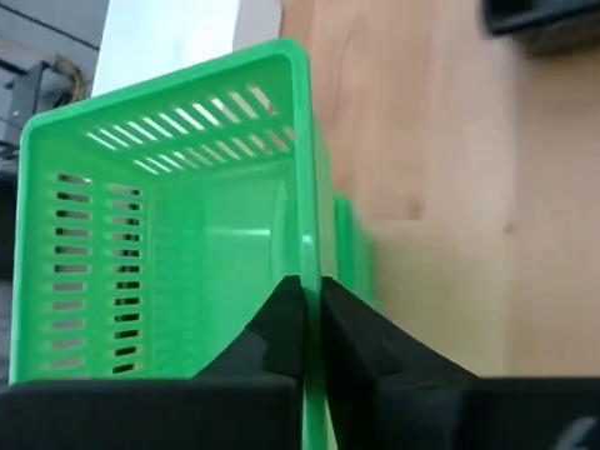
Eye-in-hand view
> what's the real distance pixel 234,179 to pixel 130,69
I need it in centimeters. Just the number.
25.1
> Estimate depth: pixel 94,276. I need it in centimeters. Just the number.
16.4
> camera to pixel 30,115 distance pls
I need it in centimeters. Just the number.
221.9
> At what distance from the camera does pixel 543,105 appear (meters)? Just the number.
0.225
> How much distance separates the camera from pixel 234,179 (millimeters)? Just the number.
177
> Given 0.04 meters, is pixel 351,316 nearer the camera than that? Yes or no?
No.
